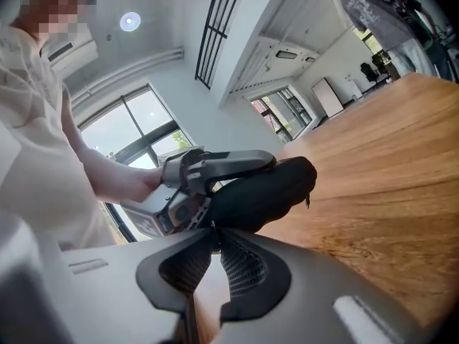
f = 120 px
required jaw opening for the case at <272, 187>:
0.045 m
